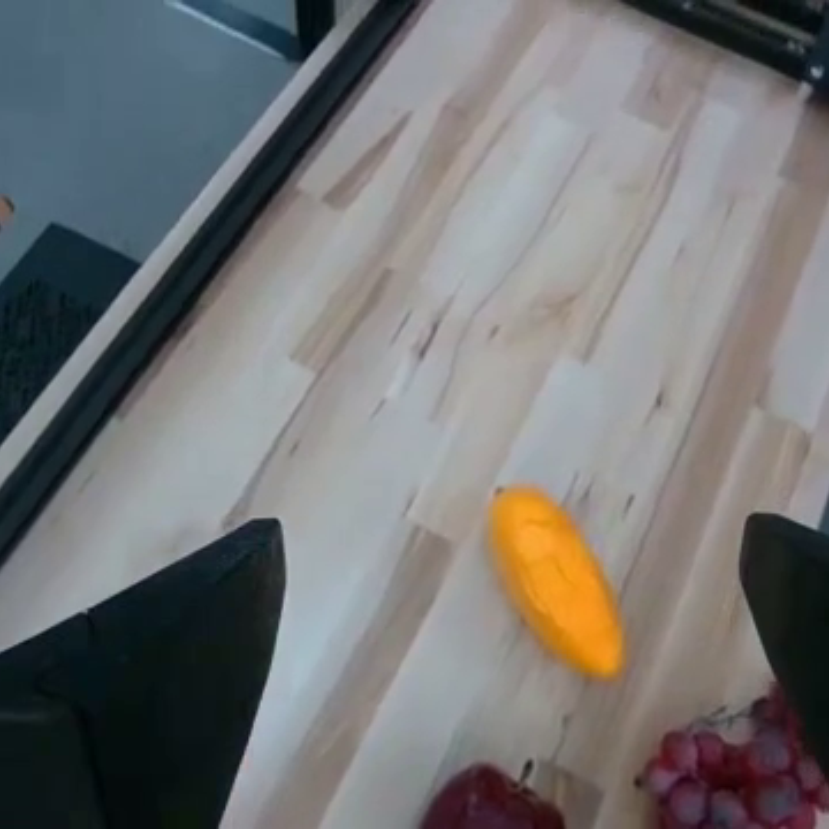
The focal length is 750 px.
**Question:** where is the dark red apple seen at (487,793) relative to the orange pepper seen at (553,576) in camera left/right, up/down, forward/back terms? [centimetres] Count left and down and forward as positive.
**Answer:** 3.8, 9.8, -3.8

**Question:** In terms of width, is the orange pepper seen at (553,576) larger than 10 centimeters? Reply YES or NO.
**Answer:** NO

